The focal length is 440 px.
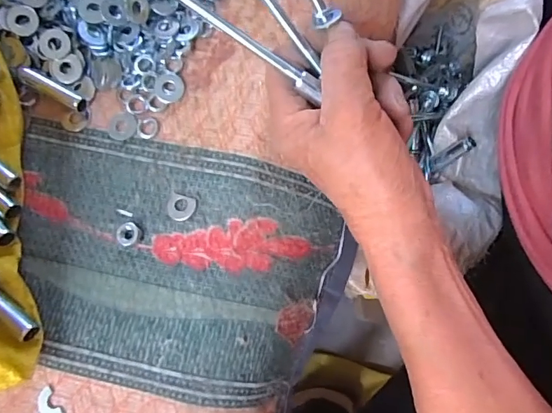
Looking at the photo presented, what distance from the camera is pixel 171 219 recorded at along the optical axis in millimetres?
263

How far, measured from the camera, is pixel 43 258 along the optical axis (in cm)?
26.1

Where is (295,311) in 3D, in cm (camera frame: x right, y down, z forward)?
(1.2, 6.5, 27.4)

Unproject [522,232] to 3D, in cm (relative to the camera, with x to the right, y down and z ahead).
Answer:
(17.4, 1.8, 30.6)

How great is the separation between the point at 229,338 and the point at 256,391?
0.120ft

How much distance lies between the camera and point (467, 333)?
0.717 ft

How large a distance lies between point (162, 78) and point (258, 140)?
0.075m

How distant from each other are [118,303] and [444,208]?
25.9 cm

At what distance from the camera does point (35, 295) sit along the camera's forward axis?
0.255m

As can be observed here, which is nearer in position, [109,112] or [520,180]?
[109,112]

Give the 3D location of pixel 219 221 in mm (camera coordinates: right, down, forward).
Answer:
(-33, 9, 259)

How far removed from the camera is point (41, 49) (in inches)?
10.91

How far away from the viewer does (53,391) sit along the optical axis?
24.3cm

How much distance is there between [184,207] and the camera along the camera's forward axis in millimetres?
263

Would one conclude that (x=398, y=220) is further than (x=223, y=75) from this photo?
No

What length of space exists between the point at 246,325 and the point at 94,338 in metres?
0.085

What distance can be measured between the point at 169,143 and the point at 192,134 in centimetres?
1.6

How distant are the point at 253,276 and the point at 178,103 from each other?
0.119 meters

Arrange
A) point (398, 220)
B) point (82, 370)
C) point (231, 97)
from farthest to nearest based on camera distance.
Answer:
point (231, 97), point (82, 370), point (398, 220)

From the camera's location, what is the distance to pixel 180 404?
0.774ft

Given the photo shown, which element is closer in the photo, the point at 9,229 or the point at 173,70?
the point at 9,229

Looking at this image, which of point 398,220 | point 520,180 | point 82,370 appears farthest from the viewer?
point 520,180

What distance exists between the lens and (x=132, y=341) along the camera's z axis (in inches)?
9.72
